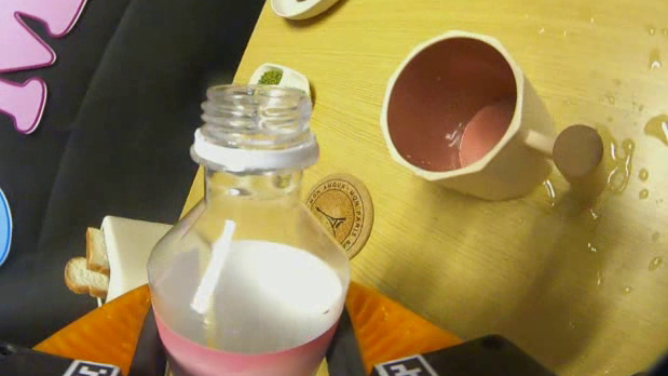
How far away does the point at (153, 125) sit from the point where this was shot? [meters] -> 0.594 m.
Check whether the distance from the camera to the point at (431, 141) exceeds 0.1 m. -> Yes.
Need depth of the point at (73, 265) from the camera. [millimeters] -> 365 mm.
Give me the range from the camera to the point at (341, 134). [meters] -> 0.371 m.
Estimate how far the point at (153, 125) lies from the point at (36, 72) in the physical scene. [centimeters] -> 26.1 cm.
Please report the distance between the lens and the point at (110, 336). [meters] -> 0.086 m.
